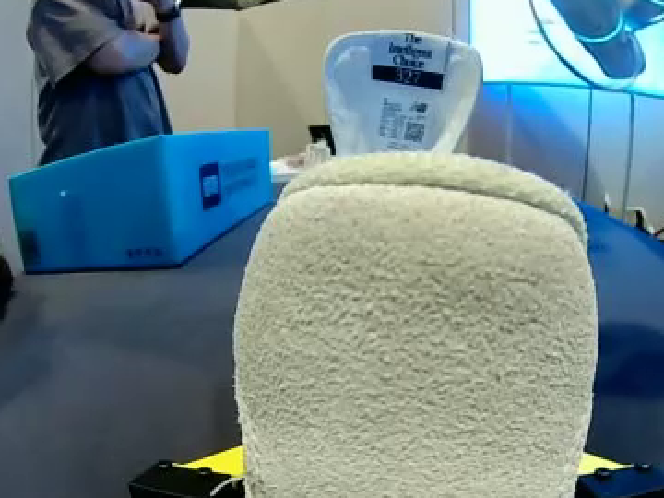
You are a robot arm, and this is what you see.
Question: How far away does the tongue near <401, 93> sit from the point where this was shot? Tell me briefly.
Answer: The distance between the lens and the tongue near <401, 93> is 17.5 cm.

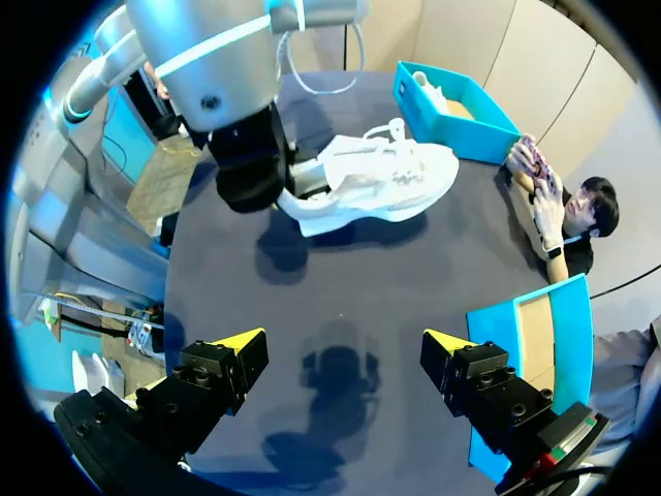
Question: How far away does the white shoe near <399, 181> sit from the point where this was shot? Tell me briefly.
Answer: The distance between the lens and the white shoe near <399, 181> is 28.4 cm.

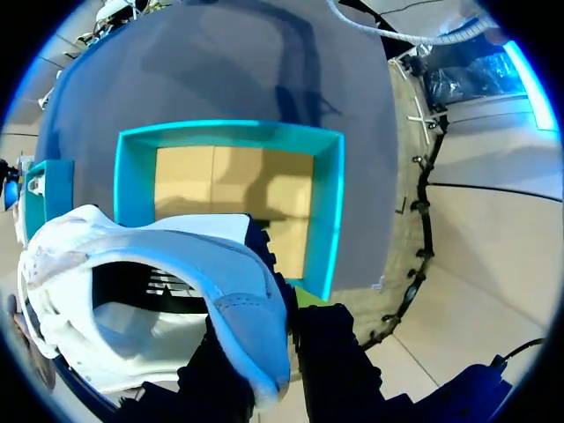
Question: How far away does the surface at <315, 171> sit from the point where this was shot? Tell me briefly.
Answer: The distance between the lens and the surface at <315, 171> is 38.0 cm.

